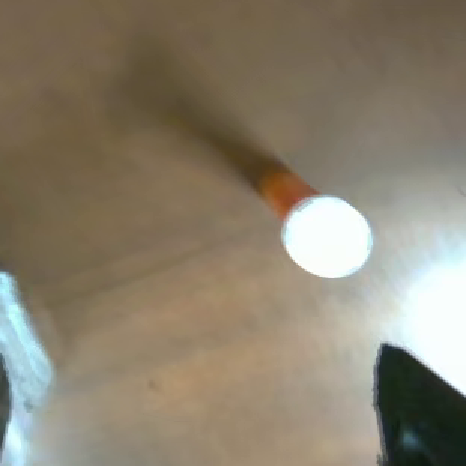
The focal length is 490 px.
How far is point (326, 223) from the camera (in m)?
0.214
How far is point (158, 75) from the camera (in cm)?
34.0
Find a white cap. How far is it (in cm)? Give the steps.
Location: (325, 232)
Opposite edges: (296, 205), (359, 268)
Size in pixels = sqrt((359 - 296)**2 + (268 - 205)**2) = 89 px
Real size ~ 3.9 cm
Depth = focal length * real size / size in pixels = 490 * 3.9 / 89 = 21.5 cm
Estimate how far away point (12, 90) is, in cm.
34.8
